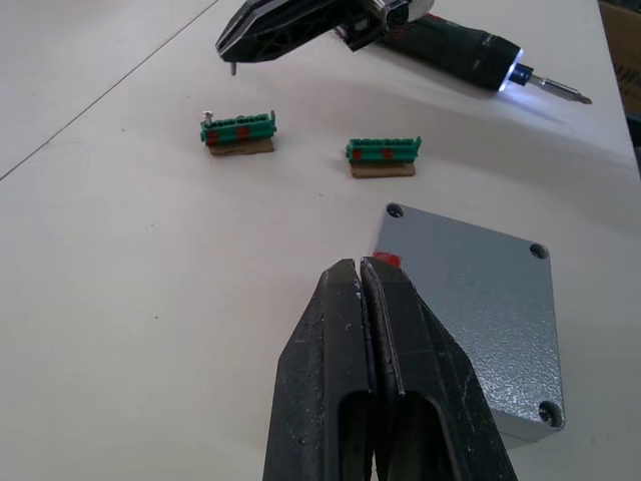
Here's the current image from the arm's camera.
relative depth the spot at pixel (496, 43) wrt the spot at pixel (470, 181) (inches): 1.8
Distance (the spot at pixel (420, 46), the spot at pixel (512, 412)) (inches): 11.8
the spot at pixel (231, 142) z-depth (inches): 10.0
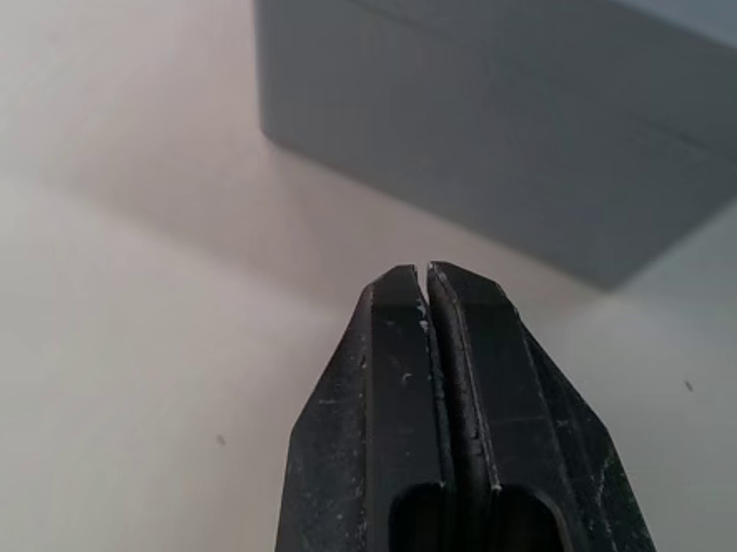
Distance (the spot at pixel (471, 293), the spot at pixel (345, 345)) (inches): 0.7
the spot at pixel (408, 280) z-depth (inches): 3.5
